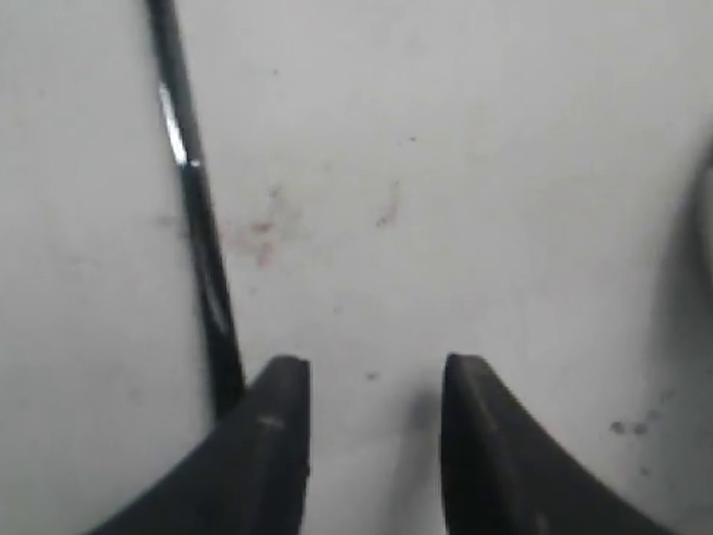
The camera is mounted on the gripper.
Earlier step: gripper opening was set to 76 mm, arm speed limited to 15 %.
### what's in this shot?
A blurry close-up of a pale surface with reddish and dark specks, a thin shiny black rod on the left and part of a whitish rounded object at the right edge.

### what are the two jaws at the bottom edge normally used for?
Gripping and holding objects.

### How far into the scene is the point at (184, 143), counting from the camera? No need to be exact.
11 centimetres.

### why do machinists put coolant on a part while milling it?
It carries away heat and helps flush out chips, so the cutter lasts longer.

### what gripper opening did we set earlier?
The gripper opening was set to 76 mm.

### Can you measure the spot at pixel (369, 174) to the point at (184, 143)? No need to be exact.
3 centimetres.

